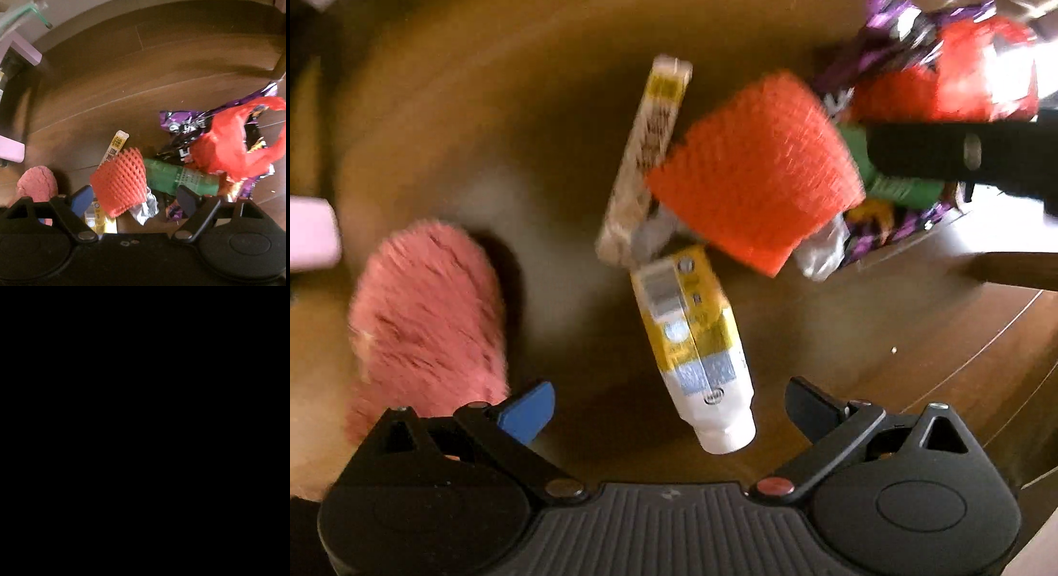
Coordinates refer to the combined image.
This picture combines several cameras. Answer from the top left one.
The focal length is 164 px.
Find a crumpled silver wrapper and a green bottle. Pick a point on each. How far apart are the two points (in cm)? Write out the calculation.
Crumpled silver wrapper: at (146, 209), depth ≈ 27.6 cm
Green bottle: at (180, 177), depth ≈ 25.4 cm
Offset across the image ≈ 8.1 cm
Depth offset = 27.6 − 25.4 = 2.2 cm
Straight-line distance = √(offset across the image² + depth offset²) = √(8.1² + 2.2²) = 8.4 cm
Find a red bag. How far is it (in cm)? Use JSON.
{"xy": [242, 145], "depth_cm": 17.5}
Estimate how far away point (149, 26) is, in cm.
42.3
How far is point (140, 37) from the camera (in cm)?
42.0
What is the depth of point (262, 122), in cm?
27.8
